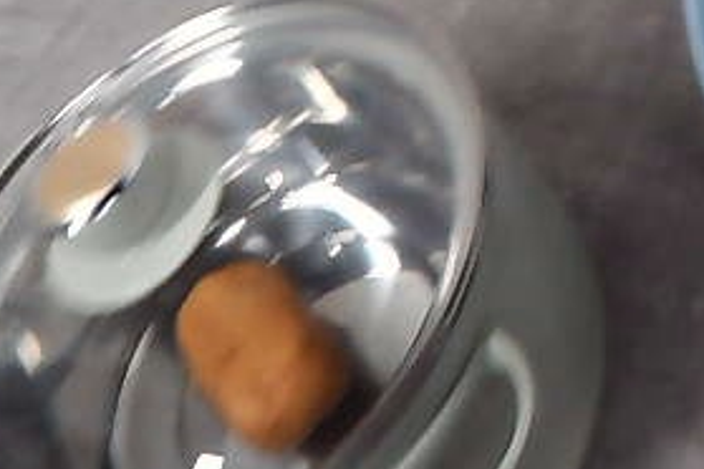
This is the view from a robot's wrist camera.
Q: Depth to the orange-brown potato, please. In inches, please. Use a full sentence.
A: Relative to the camera, the orange-brown potato sits at a depth of 16.6 inches.
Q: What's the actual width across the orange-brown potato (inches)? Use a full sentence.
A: The real-world width of the orange-brown potato is close to 2.0 inches.
